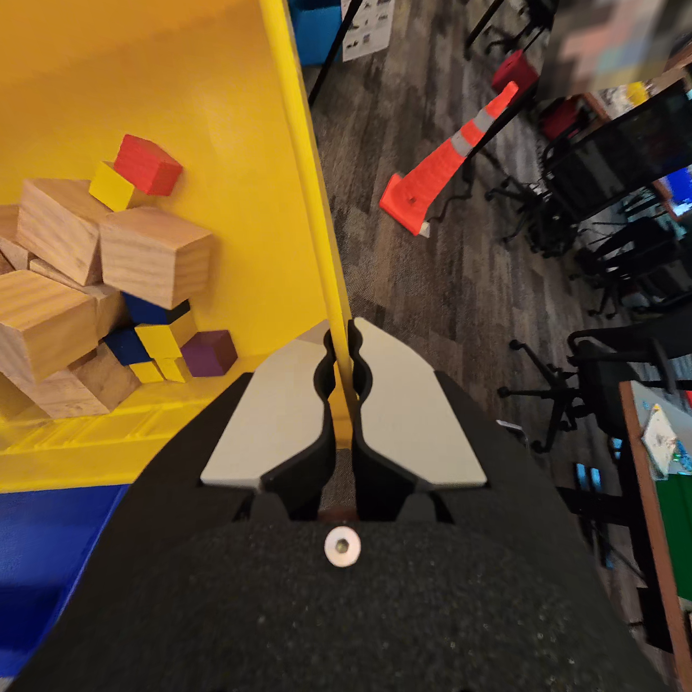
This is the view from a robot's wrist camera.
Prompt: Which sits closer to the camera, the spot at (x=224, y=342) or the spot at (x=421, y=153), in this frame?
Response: The spot at (x=224, y=342).

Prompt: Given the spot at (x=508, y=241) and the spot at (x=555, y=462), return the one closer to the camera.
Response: The spot at (x=555, y=462).

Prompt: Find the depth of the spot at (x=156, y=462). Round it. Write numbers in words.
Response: Seven centimetres.

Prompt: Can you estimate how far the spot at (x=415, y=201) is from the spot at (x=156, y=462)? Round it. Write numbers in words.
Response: One hundred eighty centimetres.

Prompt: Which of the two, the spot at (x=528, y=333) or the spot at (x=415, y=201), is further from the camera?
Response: The spot at (x=528, y=333).

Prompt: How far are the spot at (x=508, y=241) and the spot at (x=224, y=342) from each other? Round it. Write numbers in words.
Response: Two hundred fifty-eight centimetres.

